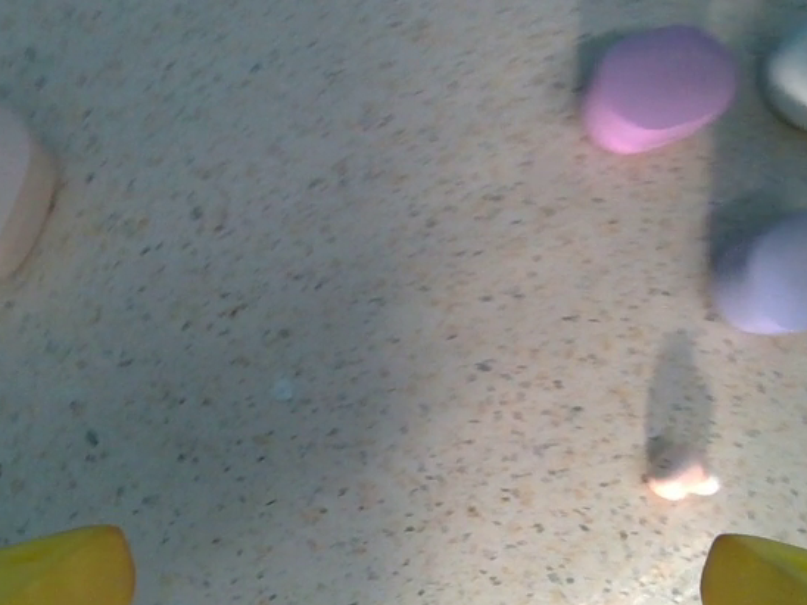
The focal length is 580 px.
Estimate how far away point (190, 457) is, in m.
0.193
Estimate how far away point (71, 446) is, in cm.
18.8
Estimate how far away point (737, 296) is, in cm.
21.7
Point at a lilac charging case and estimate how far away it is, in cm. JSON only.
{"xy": [664, 81], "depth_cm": 21.4}
